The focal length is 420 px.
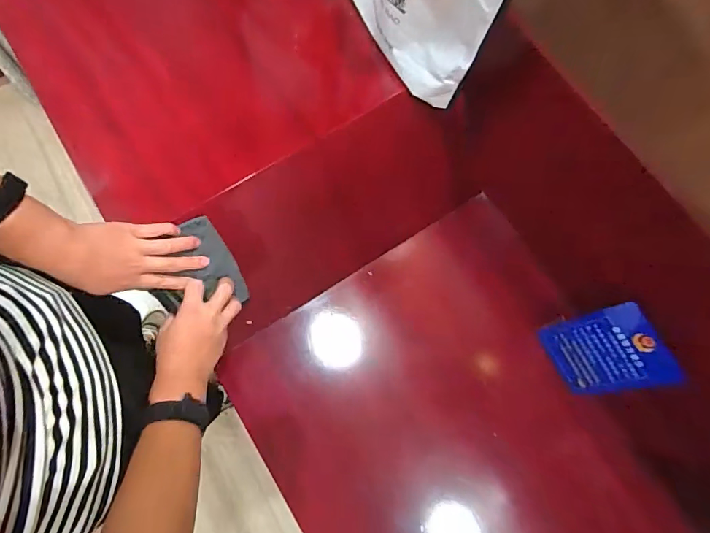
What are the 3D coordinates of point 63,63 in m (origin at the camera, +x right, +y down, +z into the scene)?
(-0.773, -0.534, 1.021)

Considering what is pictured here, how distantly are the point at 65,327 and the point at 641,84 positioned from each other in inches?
36.72

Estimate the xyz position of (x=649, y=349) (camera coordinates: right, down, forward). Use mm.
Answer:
(339, 95, 529)

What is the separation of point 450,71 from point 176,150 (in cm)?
93.3

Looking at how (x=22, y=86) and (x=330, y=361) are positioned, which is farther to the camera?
(x=330, y=361)

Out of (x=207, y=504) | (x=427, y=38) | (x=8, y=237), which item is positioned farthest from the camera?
(x=207, y=504)

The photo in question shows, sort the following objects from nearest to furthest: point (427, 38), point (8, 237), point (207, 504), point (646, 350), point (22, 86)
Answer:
point (8, 237), point (427, 38), point (646, 350), point (207, 504), point (22, 86)

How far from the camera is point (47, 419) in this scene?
0.304m

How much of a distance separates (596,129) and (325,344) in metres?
1.853

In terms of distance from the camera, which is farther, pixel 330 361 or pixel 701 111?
pixel 330 361

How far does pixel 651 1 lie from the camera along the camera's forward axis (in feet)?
2.225

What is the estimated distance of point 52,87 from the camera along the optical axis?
1.034 m

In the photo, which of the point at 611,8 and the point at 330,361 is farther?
the point at 330,361

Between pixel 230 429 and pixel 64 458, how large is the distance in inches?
32.39

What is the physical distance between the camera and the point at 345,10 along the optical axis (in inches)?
23.48

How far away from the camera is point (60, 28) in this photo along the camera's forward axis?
0.983 metres

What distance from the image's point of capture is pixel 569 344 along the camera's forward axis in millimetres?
607

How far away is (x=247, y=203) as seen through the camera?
64.7 cm

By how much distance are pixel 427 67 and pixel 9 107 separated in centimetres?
143.0

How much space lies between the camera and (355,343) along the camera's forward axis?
7.150ft

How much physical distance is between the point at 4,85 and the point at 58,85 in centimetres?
36.7

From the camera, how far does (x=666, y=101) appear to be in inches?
29.97

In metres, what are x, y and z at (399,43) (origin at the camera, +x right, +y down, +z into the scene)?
(0.050, -0.272, 0.509)
